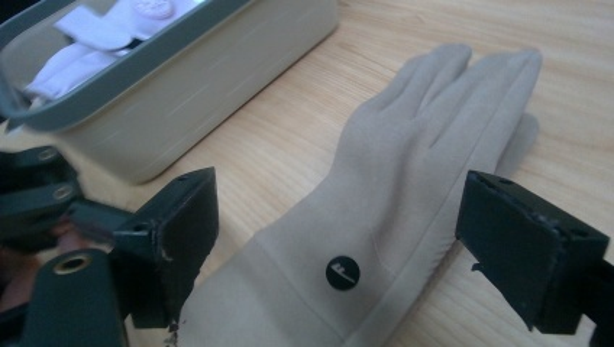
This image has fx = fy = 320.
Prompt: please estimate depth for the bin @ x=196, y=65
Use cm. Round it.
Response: 21 cm

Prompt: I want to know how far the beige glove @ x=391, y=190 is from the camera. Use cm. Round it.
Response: 16 cm

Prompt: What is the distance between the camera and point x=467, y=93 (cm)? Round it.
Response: 17 cm

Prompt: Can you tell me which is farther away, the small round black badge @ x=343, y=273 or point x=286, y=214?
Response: point x=286, y=214

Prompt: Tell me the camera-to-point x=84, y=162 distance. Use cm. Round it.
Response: 27 cm

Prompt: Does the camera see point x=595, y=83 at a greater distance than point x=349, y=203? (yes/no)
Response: yes

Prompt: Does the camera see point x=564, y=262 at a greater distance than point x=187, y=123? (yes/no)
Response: no

